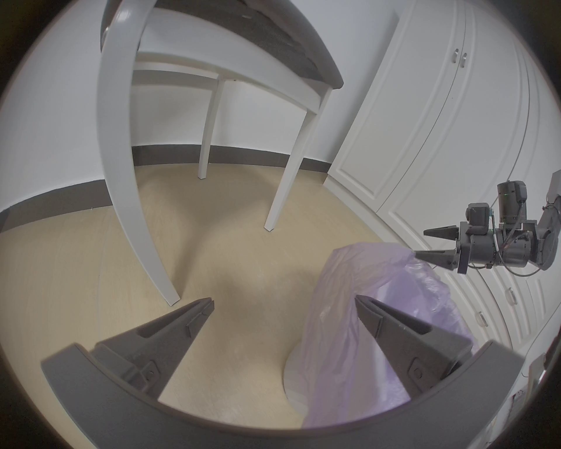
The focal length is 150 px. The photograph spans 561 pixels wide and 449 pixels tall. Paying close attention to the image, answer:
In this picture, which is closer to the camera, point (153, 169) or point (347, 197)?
point (153, 169)

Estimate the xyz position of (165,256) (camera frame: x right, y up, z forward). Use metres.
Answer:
(-0.265, -0.070, 0.297)

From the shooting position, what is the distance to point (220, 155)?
2.287 ft

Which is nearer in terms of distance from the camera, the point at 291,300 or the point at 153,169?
the point at 291,300

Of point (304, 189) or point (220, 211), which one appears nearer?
point (220, 211)

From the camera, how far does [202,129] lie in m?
0.560

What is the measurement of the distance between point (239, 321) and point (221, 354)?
2.81 inches

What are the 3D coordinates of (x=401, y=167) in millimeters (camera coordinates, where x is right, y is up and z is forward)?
(570, 273, 560)

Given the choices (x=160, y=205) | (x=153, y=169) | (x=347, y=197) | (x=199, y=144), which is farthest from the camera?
(x=347, y=197)

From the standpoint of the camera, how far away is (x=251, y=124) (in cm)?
66.2

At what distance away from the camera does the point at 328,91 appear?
235mm

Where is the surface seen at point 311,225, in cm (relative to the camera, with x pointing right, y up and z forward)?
(12.4, 0.3, 58.5)

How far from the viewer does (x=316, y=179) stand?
1.024 metres

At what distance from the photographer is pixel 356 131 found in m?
0.698

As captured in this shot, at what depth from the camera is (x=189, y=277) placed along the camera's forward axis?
0.941ft

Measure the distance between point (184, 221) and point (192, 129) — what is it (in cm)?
45.1

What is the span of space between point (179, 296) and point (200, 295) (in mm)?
42

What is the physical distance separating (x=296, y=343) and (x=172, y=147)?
32.41 inches

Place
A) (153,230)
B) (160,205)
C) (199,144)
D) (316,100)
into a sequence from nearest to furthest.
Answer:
(316,100), (153,230), (160,205), (199,144)

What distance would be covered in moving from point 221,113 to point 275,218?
550mm

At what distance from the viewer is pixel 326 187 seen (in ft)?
3.146

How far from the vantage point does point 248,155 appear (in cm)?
77.9

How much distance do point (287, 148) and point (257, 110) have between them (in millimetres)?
312
